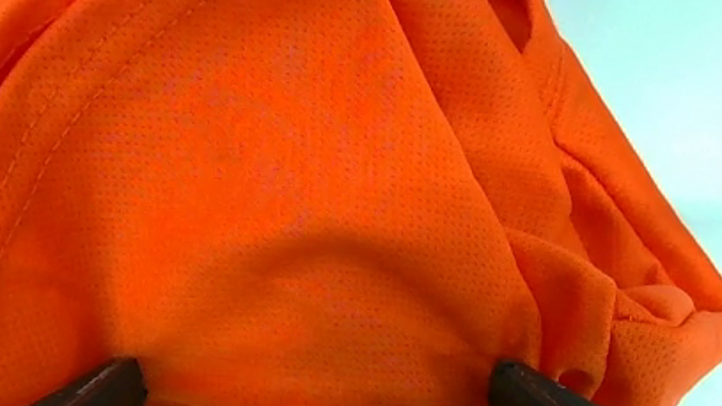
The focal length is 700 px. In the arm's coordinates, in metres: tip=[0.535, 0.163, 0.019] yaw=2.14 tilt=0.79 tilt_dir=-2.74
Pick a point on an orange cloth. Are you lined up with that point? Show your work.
Orange cloth: at (259, 130)
Going straight down, the gripper lands at: (311, 374)
Gap right in the picture ≈ -0.012 m
Gap up in the picture ≈ 0.050 m
Picture right, in the arm's axes = (cos(yaw), sin(yaw)) = (cos(2.14), sin(2.14)) = (-0.539, 0.842)
Picture up, in the arm's axes = (-sin(yaw), cos(yaw)) = (-0.842, -0.539)
Move = gap right · picture right + gap up · picture up = -0.012 · (-0.539, 0.842) + 0.050 · (-0.842, -0.539) = (-0.036, -0.037) m
Target = tip + move = (0.535, 0.163) + (-0.036, -0.037) = (0.499, 0.126) m
Length of the move = √((-0.036)² + (-0.037)²) = 0.052 m
Lined up (within 0.02 m)? 0.052 ≥ 0.02, so no
